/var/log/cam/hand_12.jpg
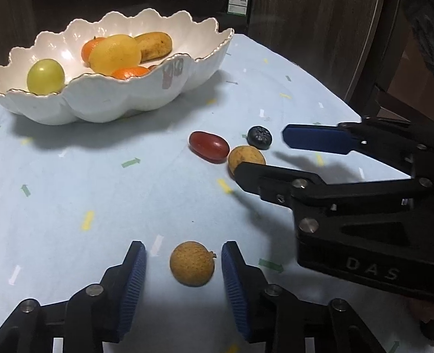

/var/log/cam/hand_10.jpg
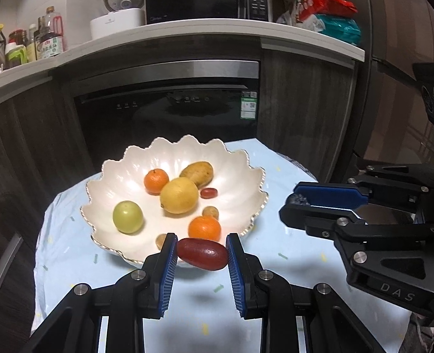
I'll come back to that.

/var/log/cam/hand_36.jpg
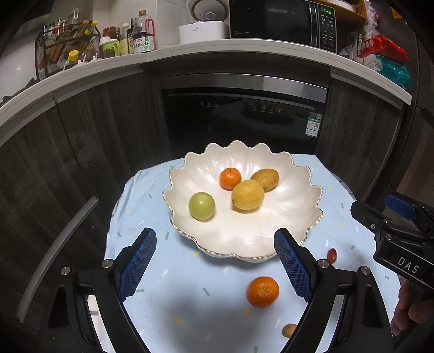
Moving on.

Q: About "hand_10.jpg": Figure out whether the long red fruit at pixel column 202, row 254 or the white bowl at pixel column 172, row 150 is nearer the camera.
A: The long red fruit.
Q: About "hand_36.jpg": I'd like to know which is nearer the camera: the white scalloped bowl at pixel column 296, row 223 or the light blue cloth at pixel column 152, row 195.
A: The white scalloped bowl.
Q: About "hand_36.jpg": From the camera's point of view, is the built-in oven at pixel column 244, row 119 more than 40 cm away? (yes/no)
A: Yes.
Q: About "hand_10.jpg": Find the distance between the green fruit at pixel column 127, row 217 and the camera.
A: 25.0 cm.
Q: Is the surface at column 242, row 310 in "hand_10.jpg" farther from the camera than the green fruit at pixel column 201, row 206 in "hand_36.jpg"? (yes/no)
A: No.
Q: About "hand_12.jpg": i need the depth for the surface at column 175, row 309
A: 10.2 cm.
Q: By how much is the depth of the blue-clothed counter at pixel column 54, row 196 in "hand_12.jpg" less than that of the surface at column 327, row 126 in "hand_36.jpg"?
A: 29.6 cm.
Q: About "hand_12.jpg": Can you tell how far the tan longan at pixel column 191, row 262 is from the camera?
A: 10.5 cm.
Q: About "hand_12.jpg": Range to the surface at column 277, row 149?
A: 19.7 cm.
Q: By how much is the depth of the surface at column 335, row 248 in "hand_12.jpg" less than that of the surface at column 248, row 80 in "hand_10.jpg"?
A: 42.5 cm.
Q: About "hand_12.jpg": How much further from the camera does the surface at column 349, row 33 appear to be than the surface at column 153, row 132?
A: 24.0 cm.
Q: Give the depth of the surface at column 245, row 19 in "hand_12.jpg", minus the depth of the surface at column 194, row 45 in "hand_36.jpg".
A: 6.8 cm.
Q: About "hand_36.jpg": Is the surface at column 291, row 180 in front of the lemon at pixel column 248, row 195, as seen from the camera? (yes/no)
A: No.
